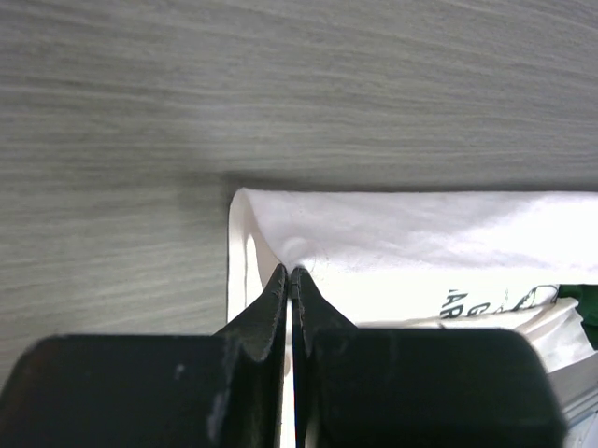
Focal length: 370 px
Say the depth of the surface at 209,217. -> 0.193 meters.
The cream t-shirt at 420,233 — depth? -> 0.246 meters.
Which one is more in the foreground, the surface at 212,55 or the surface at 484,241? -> The surface at 212,55.
